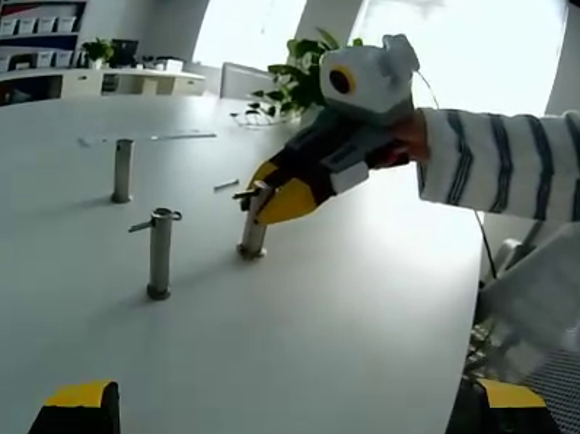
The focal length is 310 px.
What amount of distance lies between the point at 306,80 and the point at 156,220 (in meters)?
0.807

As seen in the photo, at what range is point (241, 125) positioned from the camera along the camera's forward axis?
2.679 ft

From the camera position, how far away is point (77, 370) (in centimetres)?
12.5

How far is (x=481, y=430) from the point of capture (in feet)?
0.218

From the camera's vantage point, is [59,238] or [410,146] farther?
[410,146]

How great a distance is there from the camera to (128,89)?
131.52 inches

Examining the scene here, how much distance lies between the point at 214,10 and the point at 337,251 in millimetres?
4395

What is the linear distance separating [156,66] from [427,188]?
3.757 meters

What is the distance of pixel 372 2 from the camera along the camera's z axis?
2.305 metres

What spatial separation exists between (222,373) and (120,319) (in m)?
0.075

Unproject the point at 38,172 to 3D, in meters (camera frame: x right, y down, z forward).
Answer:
(-0.323, -0.069, 0.301)

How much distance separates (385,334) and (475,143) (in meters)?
0.197

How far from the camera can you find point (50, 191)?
27.1 cm

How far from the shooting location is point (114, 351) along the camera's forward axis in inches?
5.74

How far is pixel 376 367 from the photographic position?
0.194 m

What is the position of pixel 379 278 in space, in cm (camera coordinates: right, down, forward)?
(9.2, 6.2, 30.4)

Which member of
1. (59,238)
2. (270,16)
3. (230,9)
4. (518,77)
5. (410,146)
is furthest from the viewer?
(230,9)

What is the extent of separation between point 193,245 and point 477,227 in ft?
2.131

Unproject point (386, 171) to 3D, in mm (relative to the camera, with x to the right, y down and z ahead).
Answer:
(270, -132, 836)

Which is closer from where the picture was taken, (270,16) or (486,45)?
(486,45)

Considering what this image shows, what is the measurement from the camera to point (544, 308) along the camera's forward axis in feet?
0.839

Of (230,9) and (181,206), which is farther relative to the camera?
(230,9)

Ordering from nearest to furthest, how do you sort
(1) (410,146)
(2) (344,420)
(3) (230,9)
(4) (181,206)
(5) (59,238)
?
(2) (344,420), (5) (59,238), (1) (410,146), (4) (181,206), (3) (230,9)
